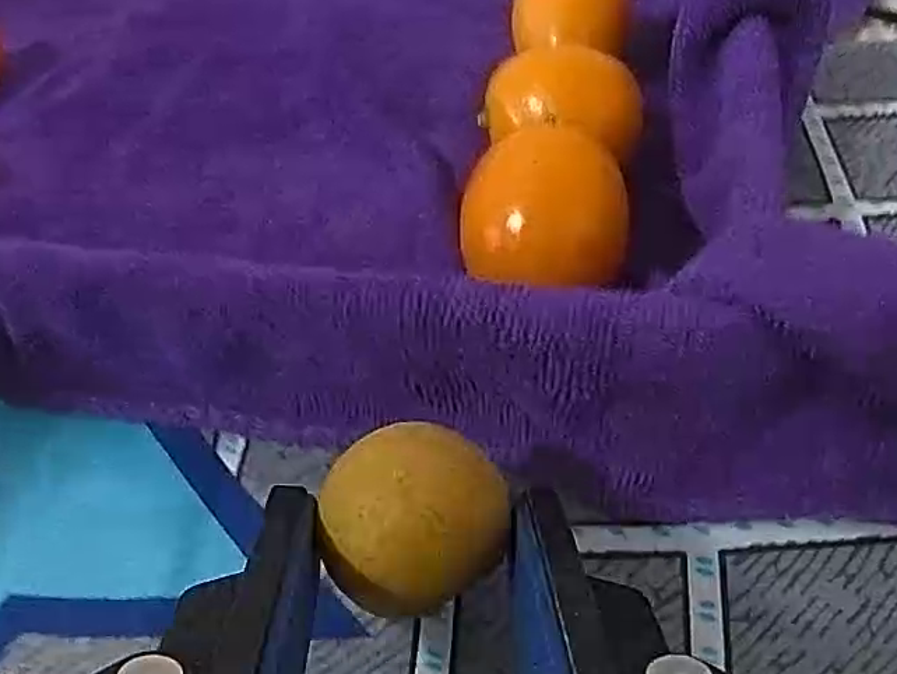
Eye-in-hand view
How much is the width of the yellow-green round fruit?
Around 2.5 centimeters
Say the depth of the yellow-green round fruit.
Around 10.5 centimeters
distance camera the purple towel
Around 20.4 centimeters
